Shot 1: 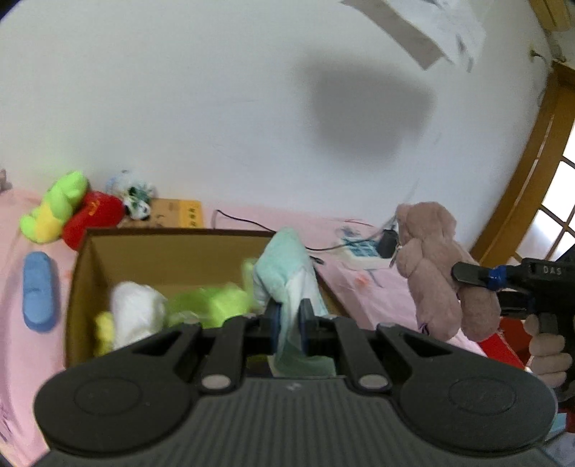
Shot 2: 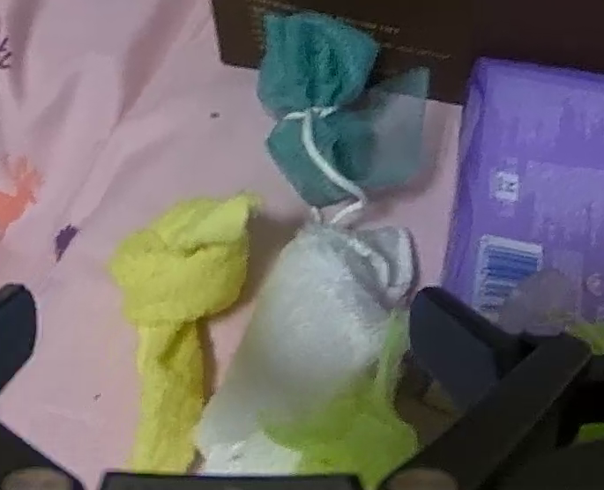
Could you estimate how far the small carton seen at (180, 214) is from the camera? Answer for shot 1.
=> 563 millimeters
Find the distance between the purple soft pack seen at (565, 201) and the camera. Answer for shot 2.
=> 260 millimeters
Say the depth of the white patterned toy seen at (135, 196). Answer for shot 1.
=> 471 millimeters
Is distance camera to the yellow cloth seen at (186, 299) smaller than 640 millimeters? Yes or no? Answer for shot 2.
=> yes
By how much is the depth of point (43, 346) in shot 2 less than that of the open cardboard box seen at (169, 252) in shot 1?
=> 68 millimeters
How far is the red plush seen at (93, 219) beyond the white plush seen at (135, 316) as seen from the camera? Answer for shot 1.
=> 167 millimeters
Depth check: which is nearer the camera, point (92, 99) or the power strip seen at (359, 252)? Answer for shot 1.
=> point (92, 99)
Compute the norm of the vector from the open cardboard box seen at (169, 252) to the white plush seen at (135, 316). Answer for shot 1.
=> 158 millimeters
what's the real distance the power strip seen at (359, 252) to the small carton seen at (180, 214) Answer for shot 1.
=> 437 millimeters
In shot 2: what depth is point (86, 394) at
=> 287 millimeters
